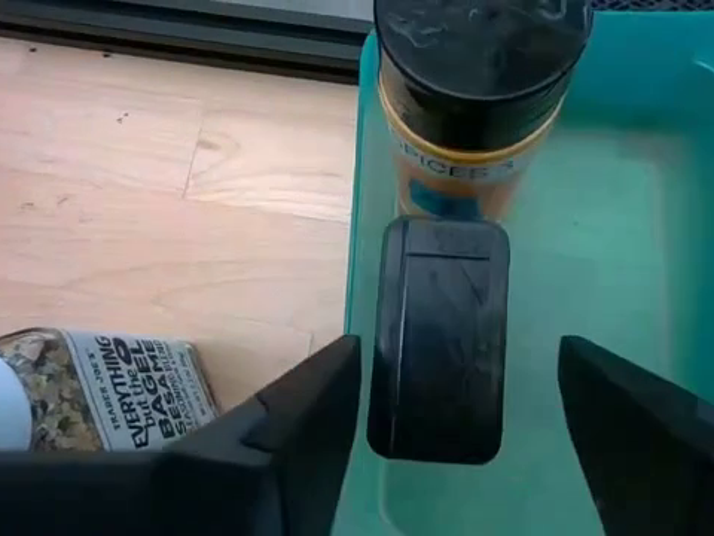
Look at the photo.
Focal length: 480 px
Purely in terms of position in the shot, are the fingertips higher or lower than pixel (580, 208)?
Lower.
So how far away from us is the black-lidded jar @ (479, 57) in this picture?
0.093 m.
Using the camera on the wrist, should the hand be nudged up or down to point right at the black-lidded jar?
Up.
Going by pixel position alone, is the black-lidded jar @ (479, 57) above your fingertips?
Yes.
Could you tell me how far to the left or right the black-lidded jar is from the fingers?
0.002 m to the right.
